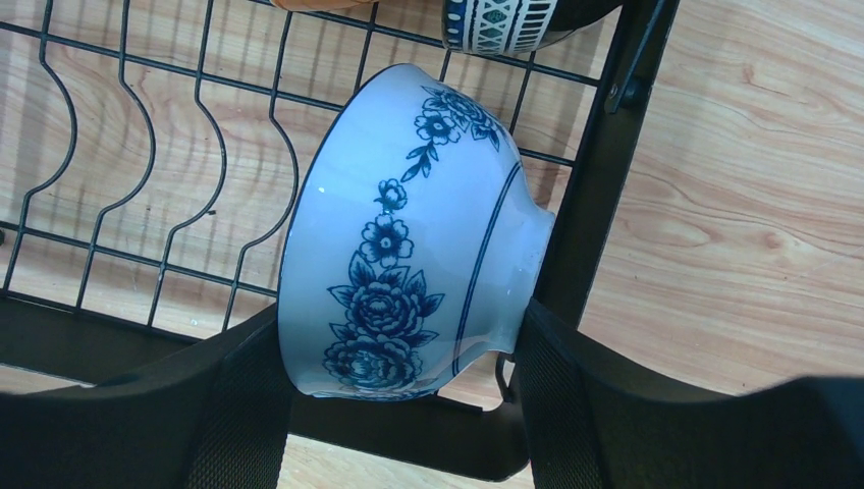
(1) Farther one, the dish rack at (475, 437) or the blue floral bowl at (418, 234)?
A. the blue floral bowl
B. the dish rack
Solution: B. the dish rack
(2) More than 10 centimeters wide: is that true of the blue floral bowl at (418, 234)?
A. No
B. Yes
Solution: A. No
